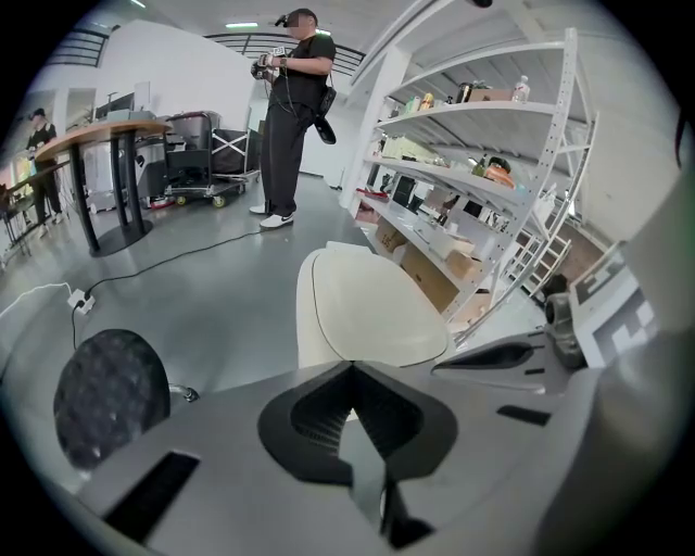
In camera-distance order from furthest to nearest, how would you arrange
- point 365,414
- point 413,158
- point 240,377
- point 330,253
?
point 413,158 > point 240,377 > point 330,253 > point 365,414

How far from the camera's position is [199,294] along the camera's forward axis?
1.791ft

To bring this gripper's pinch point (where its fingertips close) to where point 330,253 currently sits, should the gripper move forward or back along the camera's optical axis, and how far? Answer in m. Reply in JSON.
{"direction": "forward", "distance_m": 0.192}

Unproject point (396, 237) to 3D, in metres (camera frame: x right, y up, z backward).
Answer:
(0.424, 0.411, -1.482)

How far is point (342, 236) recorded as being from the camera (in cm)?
136.7

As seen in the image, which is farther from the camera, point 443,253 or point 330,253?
point 443,253

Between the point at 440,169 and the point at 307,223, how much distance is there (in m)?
1.10

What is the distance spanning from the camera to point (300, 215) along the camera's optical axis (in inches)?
58.70

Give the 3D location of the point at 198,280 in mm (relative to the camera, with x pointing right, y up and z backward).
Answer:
(-704, 1, -593)

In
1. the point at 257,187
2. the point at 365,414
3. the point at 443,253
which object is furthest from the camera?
the point at 257,187

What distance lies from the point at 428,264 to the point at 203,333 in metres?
1.20

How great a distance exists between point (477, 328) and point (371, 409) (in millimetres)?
776

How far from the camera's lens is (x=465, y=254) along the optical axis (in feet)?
2.07

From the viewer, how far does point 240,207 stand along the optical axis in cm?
128.8

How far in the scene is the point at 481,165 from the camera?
2.068ft

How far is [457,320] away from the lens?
1021 mm

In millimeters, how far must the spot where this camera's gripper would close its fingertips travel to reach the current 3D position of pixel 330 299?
99

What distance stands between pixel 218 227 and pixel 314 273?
47.03 inches

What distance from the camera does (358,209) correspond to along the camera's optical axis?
7.391 feet

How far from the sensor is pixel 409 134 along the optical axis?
130.7cm

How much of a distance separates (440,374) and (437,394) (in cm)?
8.3

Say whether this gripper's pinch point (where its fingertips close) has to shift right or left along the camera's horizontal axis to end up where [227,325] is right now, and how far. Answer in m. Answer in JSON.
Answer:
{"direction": "left", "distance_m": 0.462}

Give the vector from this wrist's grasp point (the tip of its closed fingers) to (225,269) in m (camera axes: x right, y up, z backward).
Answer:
(-0.634, 0.109, -0.588)

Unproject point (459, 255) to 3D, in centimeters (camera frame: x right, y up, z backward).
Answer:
(46.8, 11.0, -63.3)

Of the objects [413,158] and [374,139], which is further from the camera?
[374,139]

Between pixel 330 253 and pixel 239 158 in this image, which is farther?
pixel 239 158

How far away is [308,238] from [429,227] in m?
0.82
